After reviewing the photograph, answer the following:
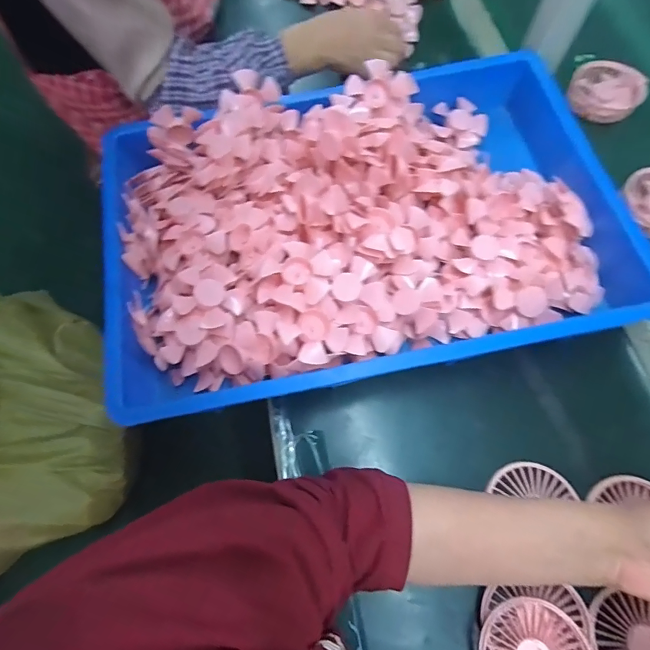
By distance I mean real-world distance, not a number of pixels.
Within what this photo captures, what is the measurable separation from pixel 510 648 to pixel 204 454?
0.821 metres

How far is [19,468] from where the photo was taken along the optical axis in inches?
33.75

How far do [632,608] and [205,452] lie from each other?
0.878m

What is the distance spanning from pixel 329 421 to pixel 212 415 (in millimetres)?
646

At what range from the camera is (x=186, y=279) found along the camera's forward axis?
439 millimetres

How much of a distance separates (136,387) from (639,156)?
2.402 ft

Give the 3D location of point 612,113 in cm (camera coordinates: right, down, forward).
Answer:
(39.5, -29.3, 59.6)

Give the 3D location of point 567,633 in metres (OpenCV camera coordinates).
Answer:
(0.203, 0.260, 0.370)

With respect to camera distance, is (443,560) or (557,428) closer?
(443,560)

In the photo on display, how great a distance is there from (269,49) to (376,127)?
0.627ft

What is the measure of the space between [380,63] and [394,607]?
581 millimetres

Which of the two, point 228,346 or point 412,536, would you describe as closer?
point 412,536

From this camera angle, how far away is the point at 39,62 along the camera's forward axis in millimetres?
588

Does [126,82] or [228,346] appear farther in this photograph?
[126,82]

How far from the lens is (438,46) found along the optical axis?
648 millimetres

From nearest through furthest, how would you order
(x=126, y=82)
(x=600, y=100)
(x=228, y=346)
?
(x=228, y=346) < (x=126, y=82) < (x=600, y=100)

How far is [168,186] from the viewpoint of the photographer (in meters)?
0.500

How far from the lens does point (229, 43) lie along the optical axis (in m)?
0.539

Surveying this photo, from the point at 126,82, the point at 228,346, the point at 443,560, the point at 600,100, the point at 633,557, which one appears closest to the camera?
the point at 633,557

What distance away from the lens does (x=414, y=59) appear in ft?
2.101

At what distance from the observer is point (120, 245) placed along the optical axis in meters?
0.447

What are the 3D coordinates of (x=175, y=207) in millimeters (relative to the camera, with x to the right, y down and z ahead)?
(-173, -136, 471)

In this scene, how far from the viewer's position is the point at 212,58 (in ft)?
1.784
